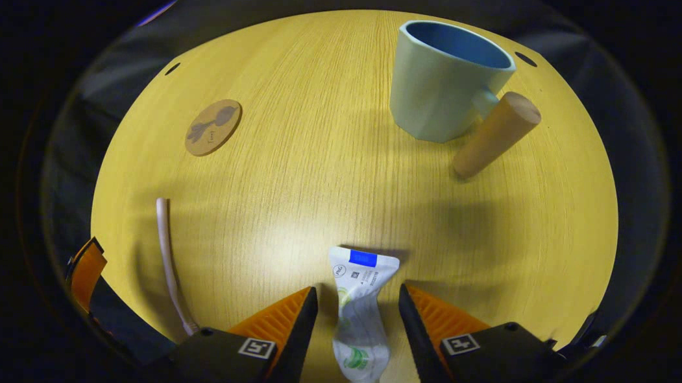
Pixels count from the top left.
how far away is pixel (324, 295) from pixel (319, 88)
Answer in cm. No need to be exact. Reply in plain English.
Estimated: 22 centimetres.

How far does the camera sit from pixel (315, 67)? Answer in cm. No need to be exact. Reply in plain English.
It's about 21 centimetres away.

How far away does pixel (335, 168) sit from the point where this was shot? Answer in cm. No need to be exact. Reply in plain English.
It's roughly 17 centimetres from the lens.

